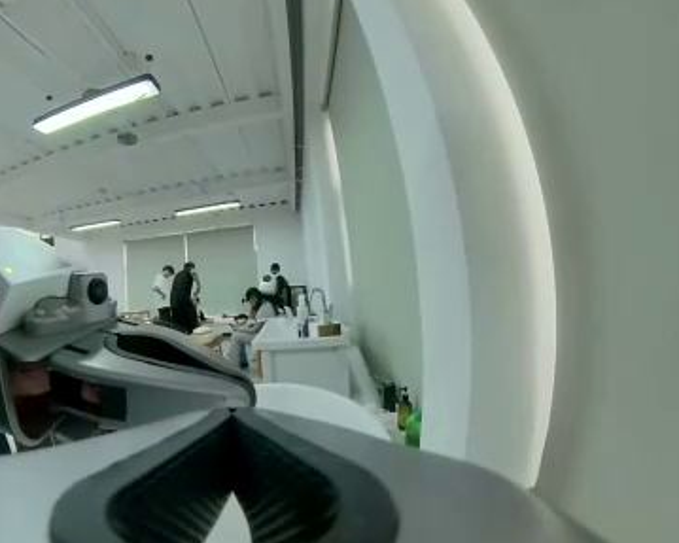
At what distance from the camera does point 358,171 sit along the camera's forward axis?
159.6cm

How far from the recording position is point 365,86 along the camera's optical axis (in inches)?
48.35

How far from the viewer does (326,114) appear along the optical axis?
2.149 metres

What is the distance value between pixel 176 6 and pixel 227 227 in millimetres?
2897

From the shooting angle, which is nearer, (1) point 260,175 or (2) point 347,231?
(2) point 347,231

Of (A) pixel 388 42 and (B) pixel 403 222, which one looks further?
(B) pixel 403 222

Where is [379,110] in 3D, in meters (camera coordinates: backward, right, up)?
(-1.145, 0.196, 0.661)

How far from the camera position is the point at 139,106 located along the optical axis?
182.5 cm

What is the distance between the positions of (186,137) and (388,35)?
2.672 metres

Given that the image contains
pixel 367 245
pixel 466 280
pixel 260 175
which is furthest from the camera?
pixel 260 175

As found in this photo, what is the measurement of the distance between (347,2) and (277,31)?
1.757 ft

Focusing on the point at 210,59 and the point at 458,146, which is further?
the point at 210,59

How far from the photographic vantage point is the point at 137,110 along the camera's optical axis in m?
1.861

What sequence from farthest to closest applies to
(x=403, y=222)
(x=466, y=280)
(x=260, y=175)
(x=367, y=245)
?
(x=260, y=175) > (x=367, y=245) > (x=403, y=222) > (x=466, y=280)

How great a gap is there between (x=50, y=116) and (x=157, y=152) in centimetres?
144.6

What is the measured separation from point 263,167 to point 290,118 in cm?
135.5

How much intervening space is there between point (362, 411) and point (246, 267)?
3270 millimetres

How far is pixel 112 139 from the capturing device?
78.09 inches

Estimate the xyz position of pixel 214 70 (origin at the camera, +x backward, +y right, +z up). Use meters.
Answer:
(-1.760, -0.850, 1.558)

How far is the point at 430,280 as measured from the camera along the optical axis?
0.612m

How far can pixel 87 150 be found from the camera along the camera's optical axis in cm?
192.9

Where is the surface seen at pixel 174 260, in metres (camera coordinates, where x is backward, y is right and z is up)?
(-3.487, -2.239, 0.148)

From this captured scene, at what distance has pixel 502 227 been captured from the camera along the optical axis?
0.485 m
